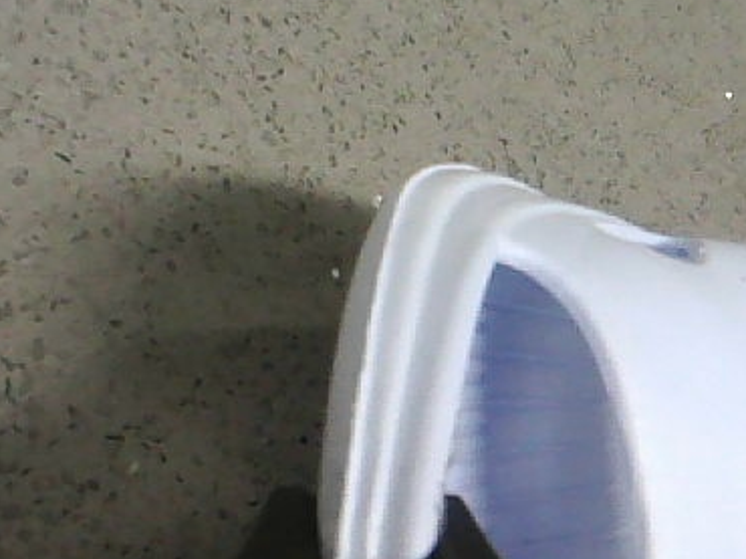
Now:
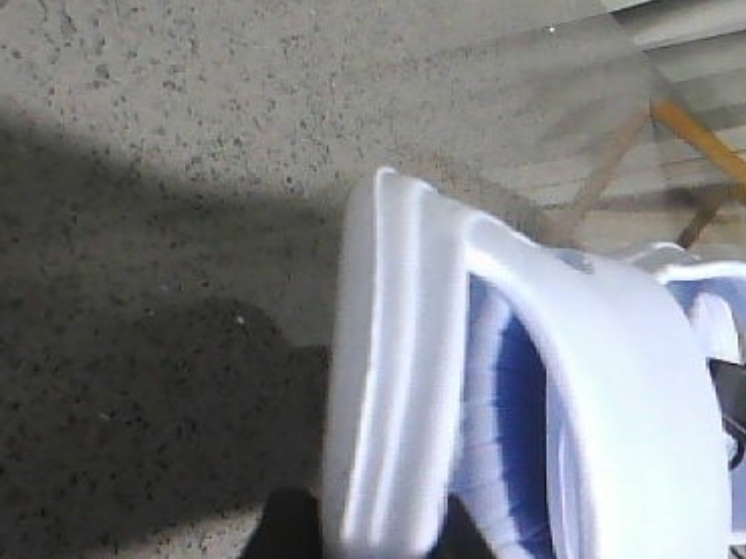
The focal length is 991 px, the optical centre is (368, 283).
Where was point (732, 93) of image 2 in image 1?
out of view
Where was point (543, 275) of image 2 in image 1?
moved
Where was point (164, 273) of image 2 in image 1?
hidden
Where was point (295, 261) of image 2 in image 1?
out of view
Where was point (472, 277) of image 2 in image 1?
moved
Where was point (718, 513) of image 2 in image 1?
moved
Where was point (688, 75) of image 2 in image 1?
out of view
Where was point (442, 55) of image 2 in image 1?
out of view
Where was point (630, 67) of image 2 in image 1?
out of view
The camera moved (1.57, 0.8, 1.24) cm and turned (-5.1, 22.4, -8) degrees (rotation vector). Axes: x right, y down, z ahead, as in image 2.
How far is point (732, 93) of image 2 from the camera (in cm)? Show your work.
Same point in image 1: out of view, so can't triangulate
Depth by eye ≈ 107.6 cm
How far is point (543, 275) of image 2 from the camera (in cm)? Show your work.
Same point in image 1: it moved, so can't triangulate
Depth by eye ≈ 13.7 cm
